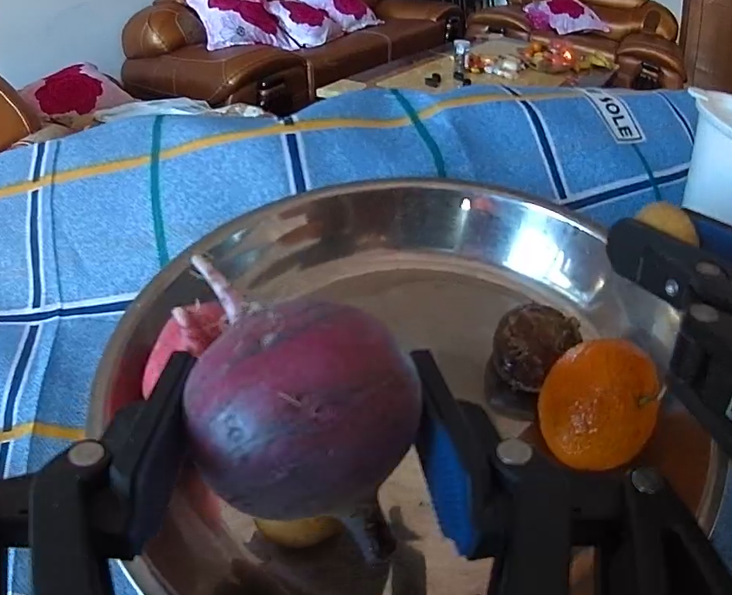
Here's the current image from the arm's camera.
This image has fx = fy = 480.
depth to the brown fruit at <533, 347>: 17.9 centimetres
the blue checked cloth at <2, 240> camera range: 21.4 centimetres
depth excess of the steel bowl at <391, 216> over the surface at <205, 572>: 12.3 centimetres
depth gap the surface at <653, 407> vs the dark purple fruit at <302, 406>: 5.6 centimetres
camera depth of the surface at <671, 154>: 28.9 centimetres
the steel bowl at <391, 216> to the brown fruit at <533, 347> dist: 10.4 centimetres
